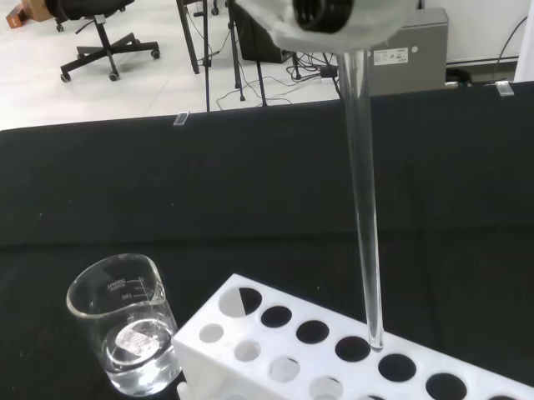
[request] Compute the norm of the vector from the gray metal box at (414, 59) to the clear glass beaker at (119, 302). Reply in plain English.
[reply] They're about 195 centimetres apart.
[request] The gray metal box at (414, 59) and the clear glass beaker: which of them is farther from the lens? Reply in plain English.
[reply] the gray metal box
